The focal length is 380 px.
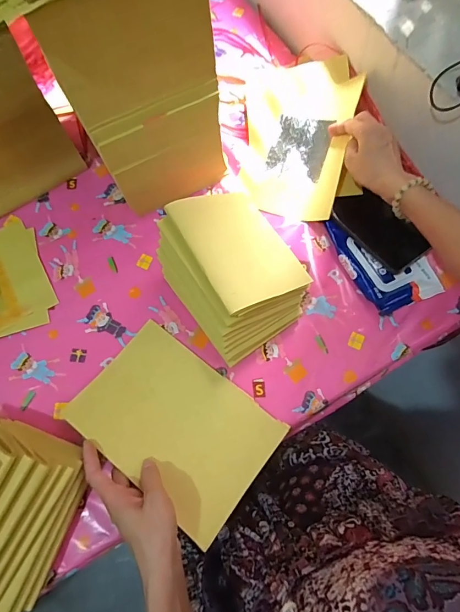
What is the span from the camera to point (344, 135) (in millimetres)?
552

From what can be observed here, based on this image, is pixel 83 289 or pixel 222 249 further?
pixel 83 289

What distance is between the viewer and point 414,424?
3.656ft

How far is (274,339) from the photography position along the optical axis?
511mm

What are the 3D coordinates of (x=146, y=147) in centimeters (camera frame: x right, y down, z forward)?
(-10.2, -19.4, 46.7)

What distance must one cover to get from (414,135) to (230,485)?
0.530m

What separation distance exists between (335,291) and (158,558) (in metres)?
0.374

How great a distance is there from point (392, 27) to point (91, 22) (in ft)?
1.317

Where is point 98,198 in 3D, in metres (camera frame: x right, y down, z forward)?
(-0.204, -0.167, 0.595)

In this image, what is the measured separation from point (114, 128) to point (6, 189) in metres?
0.228

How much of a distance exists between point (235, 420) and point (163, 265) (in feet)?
0.722

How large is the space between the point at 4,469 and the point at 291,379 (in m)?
0.326

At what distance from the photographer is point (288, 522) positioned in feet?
1.519

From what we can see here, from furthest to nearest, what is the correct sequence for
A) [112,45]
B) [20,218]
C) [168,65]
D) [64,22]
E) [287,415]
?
[20,218]
[287,415]
[168,65]
[112,45]
[64,22]

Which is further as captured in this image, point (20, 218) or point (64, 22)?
point (20, 218)

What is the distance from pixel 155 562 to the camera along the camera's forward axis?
0.358m

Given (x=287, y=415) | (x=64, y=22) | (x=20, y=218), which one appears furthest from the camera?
(x=20, y=218)

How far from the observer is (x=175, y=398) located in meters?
0.484

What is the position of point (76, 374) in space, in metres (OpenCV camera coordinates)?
(-0.202, 0.091, 0.502)

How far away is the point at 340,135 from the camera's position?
55.3cm

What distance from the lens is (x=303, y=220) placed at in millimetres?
555

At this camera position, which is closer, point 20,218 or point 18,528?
point 18,528

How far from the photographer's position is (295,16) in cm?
65.7
